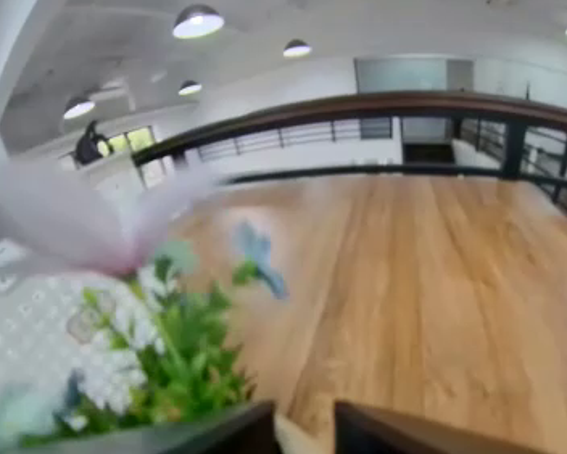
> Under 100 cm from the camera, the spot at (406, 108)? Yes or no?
Yes
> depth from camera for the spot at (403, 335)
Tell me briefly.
Approximately 21.1 cm.
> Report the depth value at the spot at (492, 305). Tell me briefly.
Close to 21.5 cm.
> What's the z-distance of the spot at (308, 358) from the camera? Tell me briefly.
Maybe 21.2 cm.
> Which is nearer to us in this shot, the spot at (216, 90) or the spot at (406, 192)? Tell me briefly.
The spot at (406, 192) sits closer.
